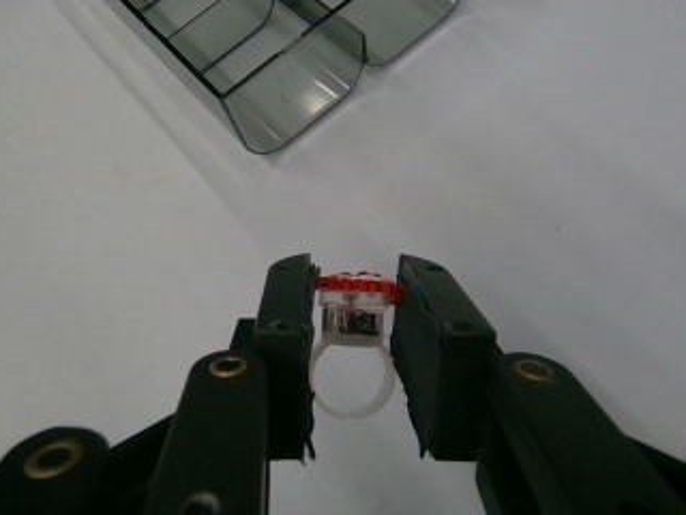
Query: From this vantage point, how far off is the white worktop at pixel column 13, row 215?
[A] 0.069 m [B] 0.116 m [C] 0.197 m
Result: C
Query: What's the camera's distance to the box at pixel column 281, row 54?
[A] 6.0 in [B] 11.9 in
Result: A
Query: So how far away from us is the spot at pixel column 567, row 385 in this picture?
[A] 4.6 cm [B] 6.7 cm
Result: B
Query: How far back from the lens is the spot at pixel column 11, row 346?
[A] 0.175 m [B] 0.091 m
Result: A
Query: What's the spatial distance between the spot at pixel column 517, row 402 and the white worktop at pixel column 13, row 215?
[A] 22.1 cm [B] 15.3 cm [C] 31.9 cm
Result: A
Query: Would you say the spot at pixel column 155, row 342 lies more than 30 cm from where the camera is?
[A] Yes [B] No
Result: B
